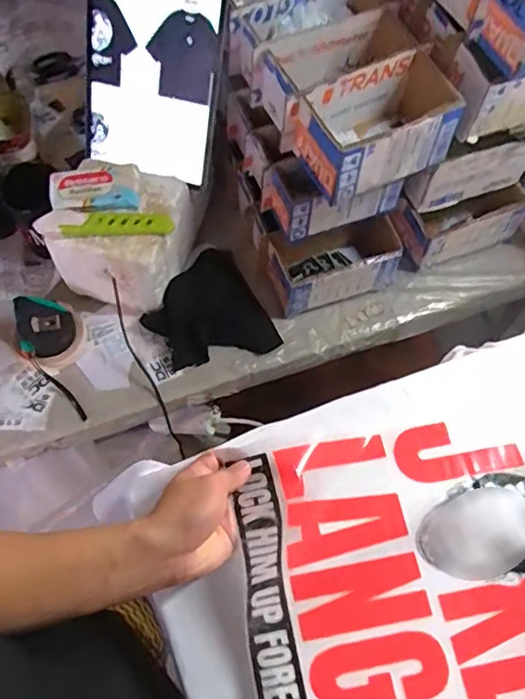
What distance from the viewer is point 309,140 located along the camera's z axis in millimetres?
646

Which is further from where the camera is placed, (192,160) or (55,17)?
(55,17)

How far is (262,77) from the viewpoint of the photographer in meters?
0.678

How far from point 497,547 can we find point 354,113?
0.506 m

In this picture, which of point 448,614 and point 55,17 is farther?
point 55,17

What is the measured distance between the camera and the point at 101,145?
0.755 meters

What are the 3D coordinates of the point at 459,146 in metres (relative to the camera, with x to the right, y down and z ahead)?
(0.228, -0.226, 0.690)

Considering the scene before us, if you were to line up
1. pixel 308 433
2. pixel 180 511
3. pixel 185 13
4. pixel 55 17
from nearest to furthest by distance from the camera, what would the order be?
1. pixel 180 511
2. pixel 308 433
3. pixel 185 13
4. pixel 55 17

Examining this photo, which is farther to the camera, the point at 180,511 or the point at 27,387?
the point at 27,387

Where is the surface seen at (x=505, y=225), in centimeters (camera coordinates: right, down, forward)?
(32.8, -15.9, 78.8)

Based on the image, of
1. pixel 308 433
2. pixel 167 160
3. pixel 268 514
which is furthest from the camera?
pixel 167 160

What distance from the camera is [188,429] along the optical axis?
795 mm

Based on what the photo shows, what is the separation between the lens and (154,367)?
72.3 centimetres

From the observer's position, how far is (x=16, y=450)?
0.666 meters

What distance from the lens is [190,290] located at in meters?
0.770

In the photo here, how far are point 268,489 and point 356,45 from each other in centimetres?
53.3

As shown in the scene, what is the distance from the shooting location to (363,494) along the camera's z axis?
513mm

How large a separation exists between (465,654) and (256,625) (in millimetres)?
182

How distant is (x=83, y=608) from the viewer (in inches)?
15.34

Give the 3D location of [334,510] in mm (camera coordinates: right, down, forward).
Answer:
(67, 153, 502)

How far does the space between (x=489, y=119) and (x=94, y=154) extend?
1.558 feet

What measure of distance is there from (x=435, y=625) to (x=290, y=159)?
0.521 metres

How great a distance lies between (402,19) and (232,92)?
0.213 metres
